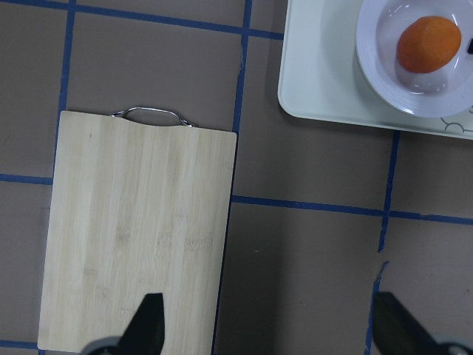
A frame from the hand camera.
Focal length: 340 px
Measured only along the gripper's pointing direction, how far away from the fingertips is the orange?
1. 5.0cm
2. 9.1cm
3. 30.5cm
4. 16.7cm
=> 3
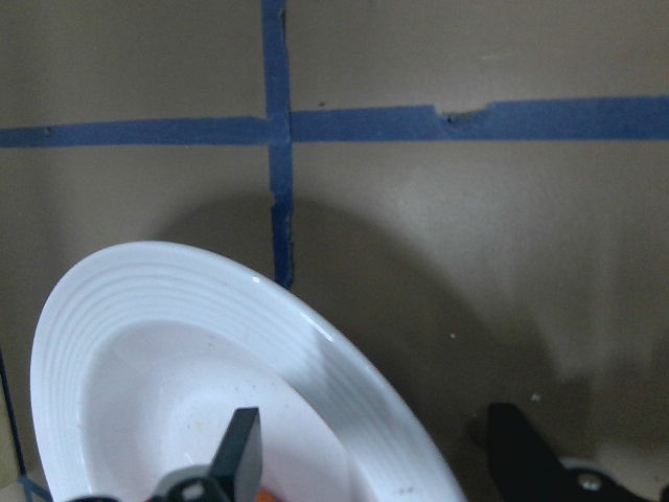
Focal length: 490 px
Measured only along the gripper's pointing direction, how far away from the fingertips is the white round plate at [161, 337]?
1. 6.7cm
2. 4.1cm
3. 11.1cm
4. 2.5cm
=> 4
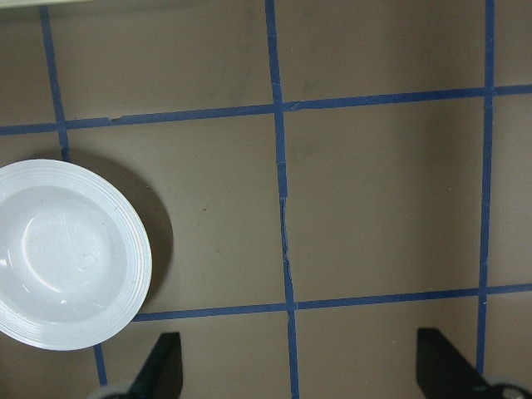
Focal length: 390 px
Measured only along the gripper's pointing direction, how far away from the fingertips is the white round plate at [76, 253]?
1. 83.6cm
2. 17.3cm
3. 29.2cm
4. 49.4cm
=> 3
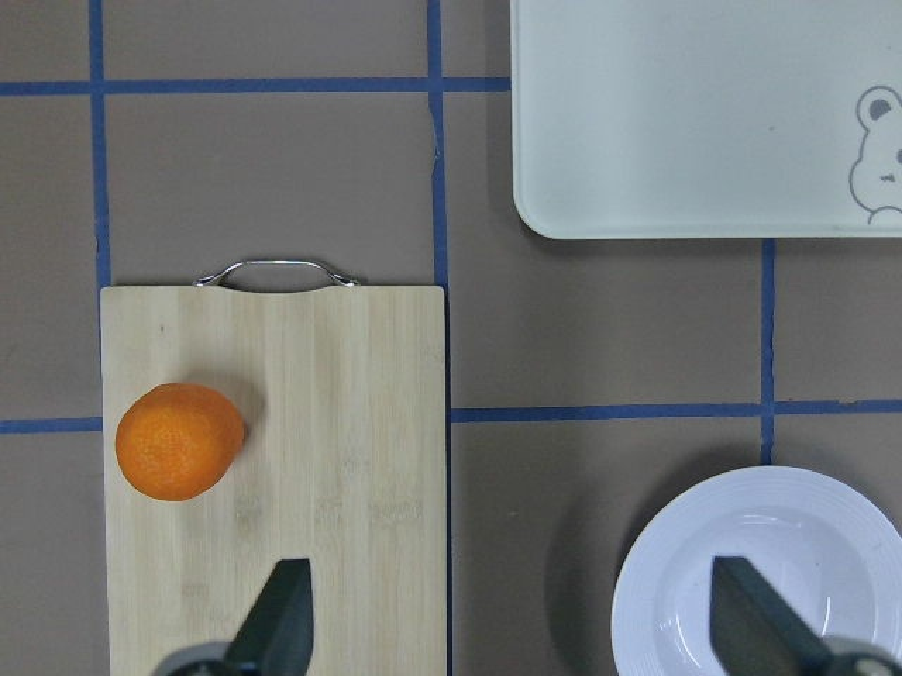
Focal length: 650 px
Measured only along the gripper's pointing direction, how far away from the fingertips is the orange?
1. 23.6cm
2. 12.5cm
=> 1
